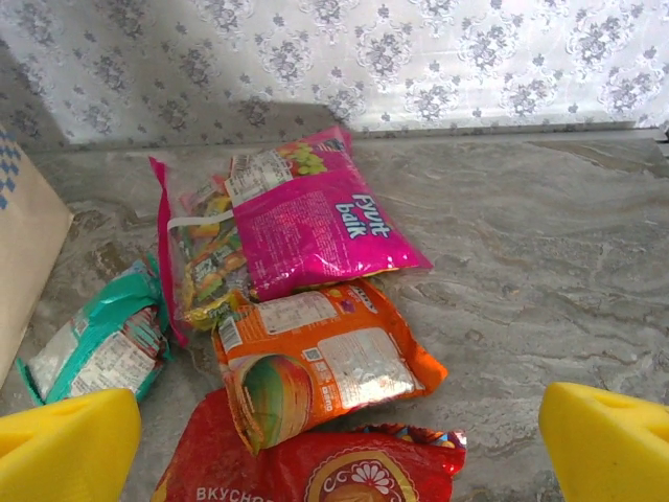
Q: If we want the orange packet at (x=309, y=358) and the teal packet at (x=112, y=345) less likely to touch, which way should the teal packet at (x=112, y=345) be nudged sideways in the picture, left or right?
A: left
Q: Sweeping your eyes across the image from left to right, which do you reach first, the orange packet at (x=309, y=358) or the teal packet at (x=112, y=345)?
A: the teal packet
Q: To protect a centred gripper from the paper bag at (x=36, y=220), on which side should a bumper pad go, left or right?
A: left
